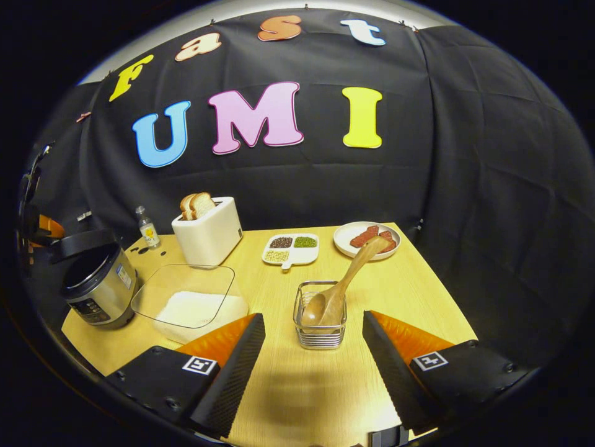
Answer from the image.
Point (314, 334) sits 0.252 meters from the camera.
The chopstick holder at (319, 324) sits 0.253 meters from the camera.
The wooden spoon at (341, 287) sits 0.288 meters from the camera.
Point (230, 346) sits 0.090 meters from the camera.
Point (164, 273) sits 0.384 meters from the camera.
Point (330, 277) sits 0.450 meters from the camera.
When point (419, 125) and point (291, 292) are compared by distance to the camera, the closer is point (291, 292).
The real-world distance between the chopstick holder at (319, 324) and point (164, 273) is approximately 0.376 meters.
